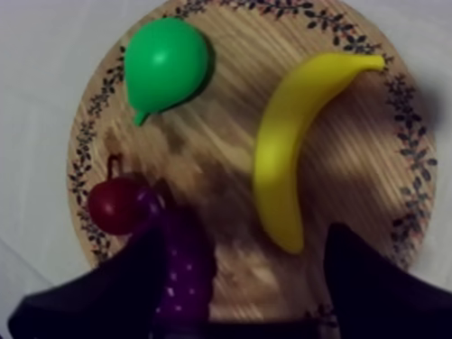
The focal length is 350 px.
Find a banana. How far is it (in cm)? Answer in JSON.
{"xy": [293, 144], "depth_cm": 22.3}
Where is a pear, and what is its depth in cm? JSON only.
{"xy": [164, 64], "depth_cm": 22.3}
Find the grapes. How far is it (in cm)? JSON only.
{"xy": [186, 271], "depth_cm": 22.6}
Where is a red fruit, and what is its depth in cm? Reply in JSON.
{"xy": [115, 205], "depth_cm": 24.1}
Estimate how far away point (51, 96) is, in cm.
31.3
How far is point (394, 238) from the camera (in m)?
0.229
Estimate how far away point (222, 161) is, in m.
0.267
